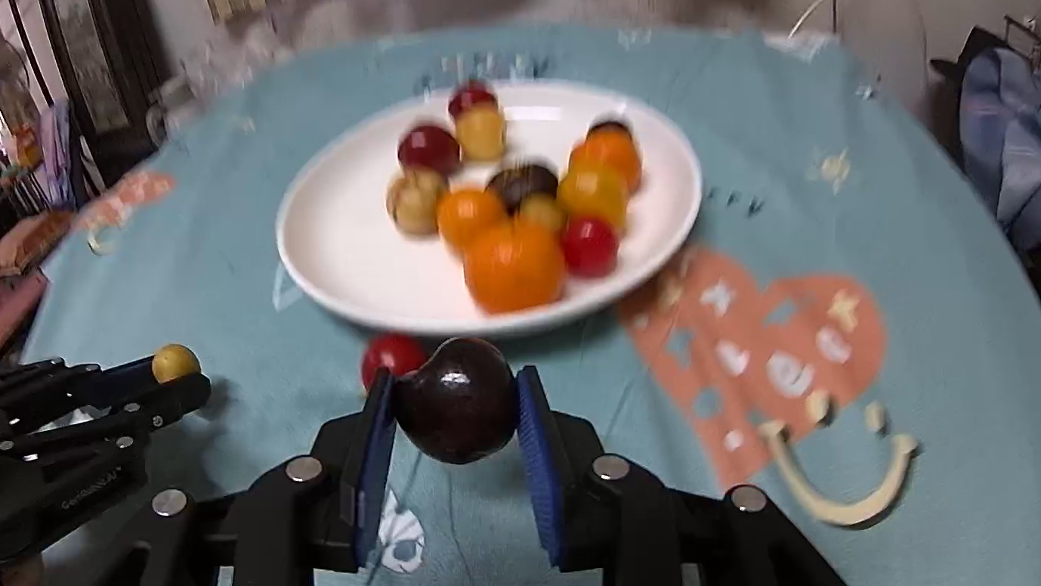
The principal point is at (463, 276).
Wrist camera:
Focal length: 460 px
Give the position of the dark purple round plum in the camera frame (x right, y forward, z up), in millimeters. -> [0, 106, -35]
